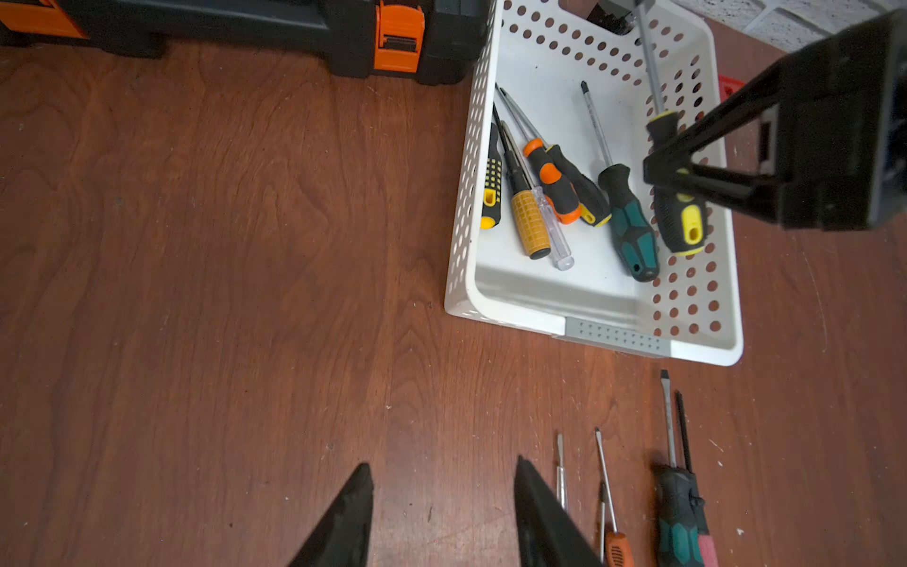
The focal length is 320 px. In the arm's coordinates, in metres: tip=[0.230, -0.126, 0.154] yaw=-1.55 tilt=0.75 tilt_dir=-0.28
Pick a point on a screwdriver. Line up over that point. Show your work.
Screwdriver: at (679, 221)
Going straight down, the gripper lands at: (388, 414)
Offset right in the image ≈ 0.197 m
Offset up in the image ≈ 0.129 m
Image right, in the arm's axes = (cos(yaw), sin(yaw)) = (cos(-1.55), sin(-1.55)) = (0.021, -1.000)
Image up, in the arm's axes = (-sin(yaw), cos(yaw)) = (1.000, 0.021)
Move = offset right × image right + offset up × image up = 0.197 × (0.021, -1.000) + 0.129 × (1.000, 0.021) = (0.133, -0.194) m
Goal = tip + move = (0.230, -0.126) + (0.133, -0.194) = (0.363, -0.320) m
Length of the move = √(0.133² + (-0.194)²) = 0.235 m
Lined up to begin with (within 0.02 m)? 0.235 ≥ 0.02, so no
